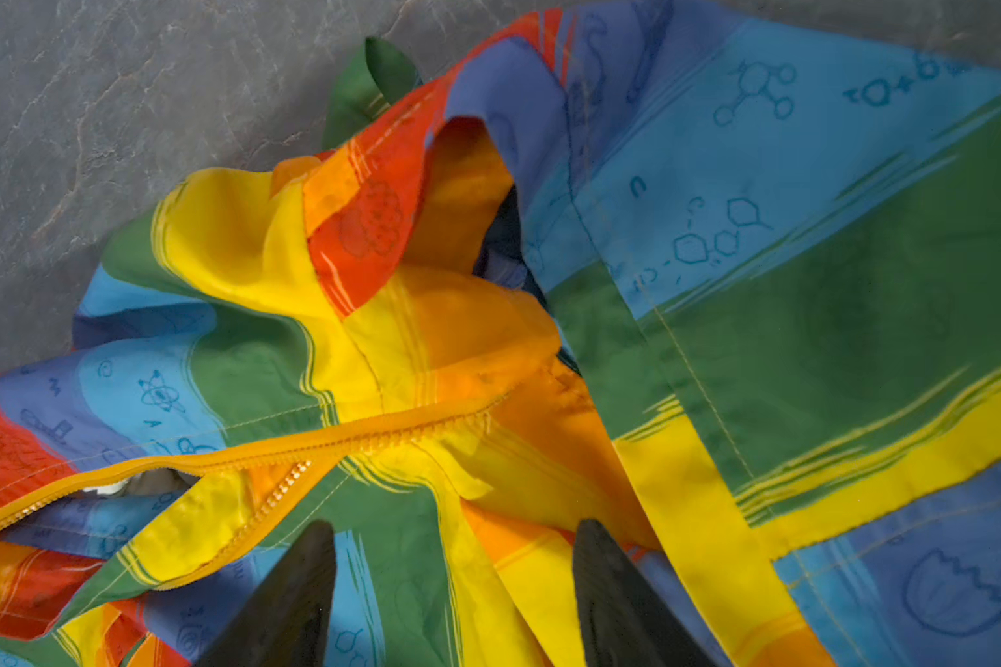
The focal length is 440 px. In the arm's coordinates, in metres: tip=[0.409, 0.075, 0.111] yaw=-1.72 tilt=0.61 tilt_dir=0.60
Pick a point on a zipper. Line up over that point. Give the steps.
Zipper: at (374, 440)
Going straight down, the gripper lands at: (522, 450)
Error right in the image ~ -0.046 m
Error up in the image ~ 0.002 m
Image right, in the arm's axes = (cos(yaw), sin(yaw)) = (cos(-1.72), sin(-1.72)) = (-0.149, -0.989)
Image up, in the arm's axes = (-sin(yaw), cos(yaw)) = (0.989, -0.149)
Move = error right * image right + error up * image up = -0.046 * (-0.149, -0.989) + 0.002 * (0.989, -0.149) = (0.009, 0.045) m
Target = tip + move = (0.409, 0.075) + (0.009, 0.045) = (0.418, 0.120) m
Distance to move = sqrt(0.009**2 + 0.045**2) = 0.046 m
Lined up to begin with (within 0.02 m)? 0.046 >= 0.02, so no
